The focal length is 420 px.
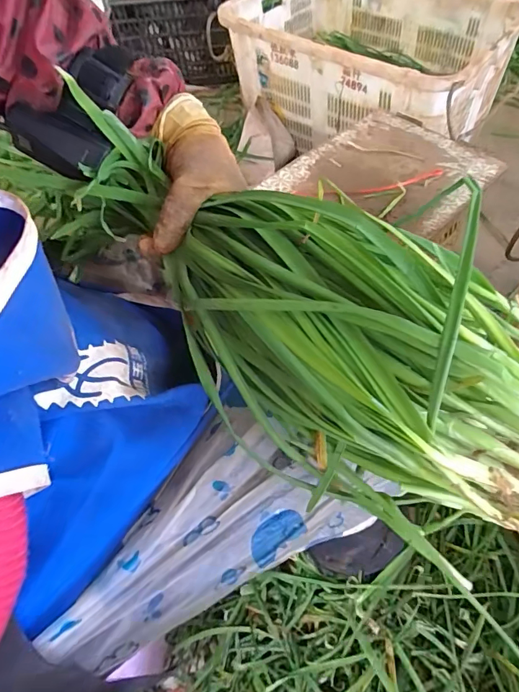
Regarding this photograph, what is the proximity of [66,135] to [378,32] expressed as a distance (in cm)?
129.9

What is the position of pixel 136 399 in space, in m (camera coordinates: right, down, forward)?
(-0.078, 0.034, 0.291)

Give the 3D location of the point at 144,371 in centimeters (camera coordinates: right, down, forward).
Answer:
(-8.3, 1.8, 33.2)

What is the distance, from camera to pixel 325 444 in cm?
27.1

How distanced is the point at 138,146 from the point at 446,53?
3.981ft

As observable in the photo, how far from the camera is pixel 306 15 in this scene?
124.8 cm

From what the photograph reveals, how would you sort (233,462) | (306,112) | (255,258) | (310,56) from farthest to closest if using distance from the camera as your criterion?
(306,112)
(310,56)
(233,462)
(255,258)

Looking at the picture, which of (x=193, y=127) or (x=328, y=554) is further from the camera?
(x=328, y=554)

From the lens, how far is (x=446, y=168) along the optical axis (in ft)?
2.449

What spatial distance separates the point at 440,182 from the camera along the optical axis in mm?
748

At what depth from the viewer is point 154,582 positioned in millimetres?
290

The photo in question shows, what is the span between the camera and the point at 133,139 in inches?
12.39

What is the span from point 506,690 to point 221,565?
460 millimetres

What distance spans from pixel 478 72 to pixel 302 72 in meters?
0.406

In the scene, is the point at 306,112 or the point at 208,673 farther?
the point at 306,112

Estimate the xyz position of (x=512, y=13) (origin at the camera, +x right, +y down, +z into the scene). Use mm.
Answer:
(604, -790, 909)

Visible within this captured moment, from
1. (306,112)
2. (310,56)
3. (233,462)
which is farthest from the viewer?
(306,112)

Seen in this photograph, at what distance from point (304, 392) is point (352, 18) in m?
1.450

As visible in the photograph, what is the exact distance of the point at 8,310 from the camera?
0.165 m

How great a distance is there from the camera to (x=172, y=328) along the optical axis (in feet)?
1.343

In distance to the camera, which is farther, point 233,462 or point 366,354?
point 233,462

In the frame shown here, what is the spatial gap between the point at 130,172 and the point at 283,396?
0.211m

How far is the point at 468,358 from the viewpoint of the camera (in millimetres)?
205
